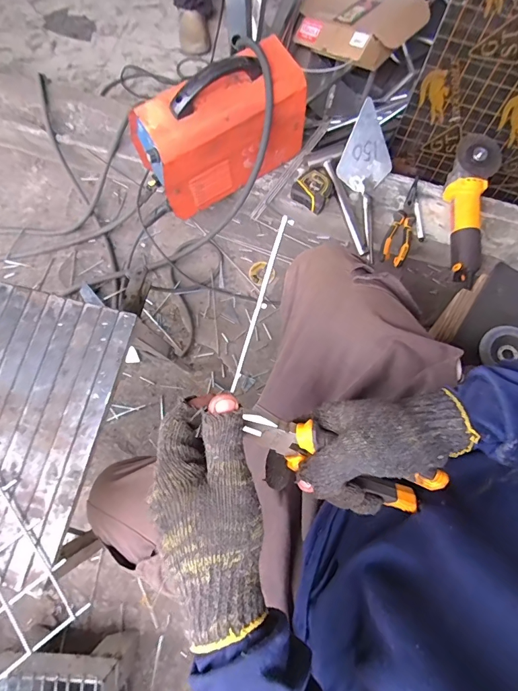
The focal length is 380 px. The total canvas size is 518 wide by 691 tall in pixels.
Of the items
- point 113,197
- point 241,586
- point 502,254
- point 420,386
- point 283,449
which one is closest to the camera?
point 241,586

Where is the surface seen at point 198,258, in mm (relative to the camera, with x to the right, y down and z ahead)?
(-150, -215, 956)

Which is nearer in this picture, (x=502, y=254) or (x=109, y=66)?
(x=502, y=254)

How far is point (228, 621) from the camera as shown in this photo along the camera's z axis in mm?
232

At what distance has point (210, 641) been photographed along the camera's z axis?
0.231m

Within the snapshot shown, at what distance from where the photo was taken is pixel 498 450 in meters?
0.307

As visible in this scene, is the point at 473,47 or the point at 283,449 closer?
the point at 283,449

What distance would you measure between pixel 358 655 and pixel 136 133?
0.873m

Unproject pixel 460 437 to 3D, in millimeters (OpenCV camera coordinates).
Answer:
(155, 71, 295)

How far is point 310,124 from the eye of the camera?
1160 millimetres

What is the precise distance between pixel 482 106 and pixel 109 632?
1304 millimetres

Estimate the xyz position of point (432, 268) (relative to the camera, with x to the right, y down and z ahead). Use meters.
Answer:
(0.420, -0.186, 0.929)

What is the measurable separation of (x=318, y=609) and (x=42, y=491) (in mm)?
342

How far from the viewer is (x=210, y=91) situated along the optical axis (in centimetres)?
69.3

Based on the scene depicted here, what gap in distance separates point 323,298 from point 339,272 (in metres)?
0.058

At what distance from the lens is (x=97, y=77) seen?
1412 millimetres

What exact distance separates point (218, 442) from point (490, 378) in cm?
21.7

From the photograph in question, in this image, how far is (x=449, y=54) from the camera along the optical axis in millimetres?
732

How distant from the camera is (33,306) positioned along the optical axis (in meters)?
0.514

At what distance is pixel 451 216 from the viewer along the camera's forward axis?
2.749 ft

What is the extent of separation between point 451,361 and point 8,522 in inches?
21.84

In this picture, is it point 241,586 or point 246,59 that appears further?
point 246,59

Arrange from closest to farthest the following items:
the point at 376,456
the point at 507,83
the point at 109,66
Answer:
the point at 376,456 < the point at 507,83 < the point at 109,66
